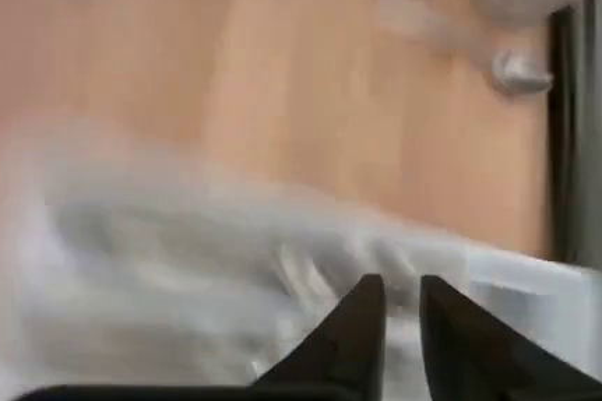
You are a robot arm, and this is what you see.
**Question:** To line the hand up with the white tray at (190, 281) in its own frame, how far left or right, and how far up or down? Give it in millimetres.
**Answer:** 103 millimetres left, then 65 millimetres down

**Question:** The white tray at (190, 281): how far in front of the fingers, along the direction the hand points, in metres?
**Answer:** 0.121 metres

